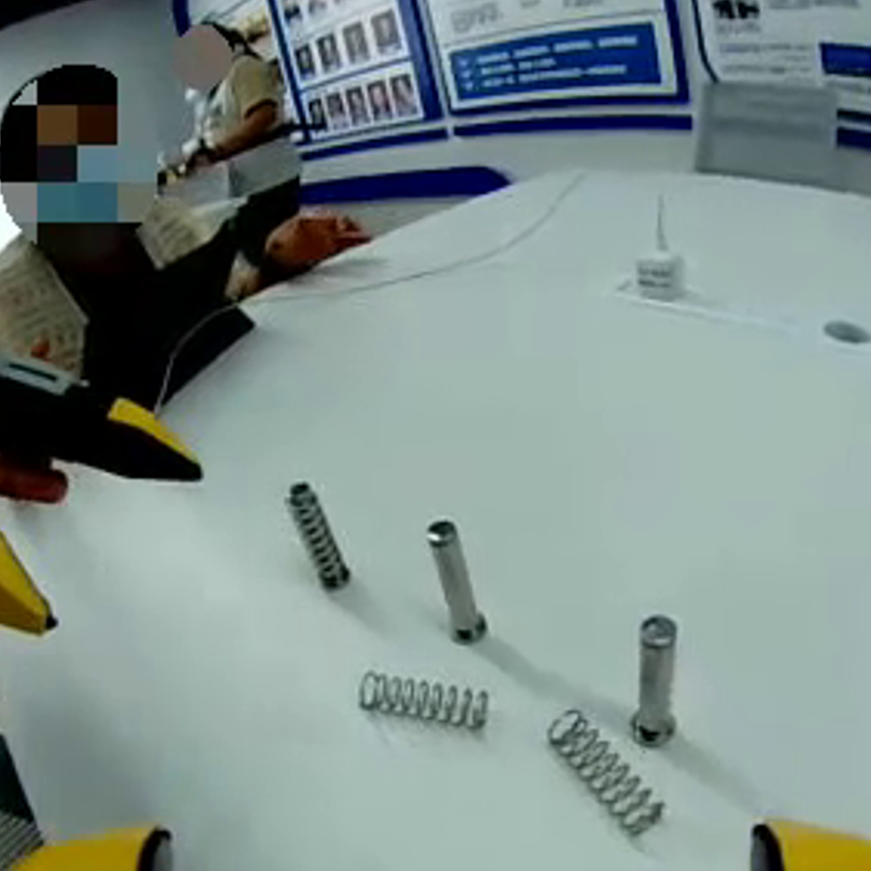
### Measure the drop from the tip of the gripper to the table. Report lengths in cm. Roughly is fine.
9 centimetres.

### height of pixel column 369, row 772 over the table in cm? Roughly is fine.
0 centimetres.

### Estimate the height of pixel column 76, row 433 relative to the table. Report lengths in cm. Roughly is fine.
13 centimetres.

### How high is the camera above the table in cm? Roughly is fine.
21 centimetres.

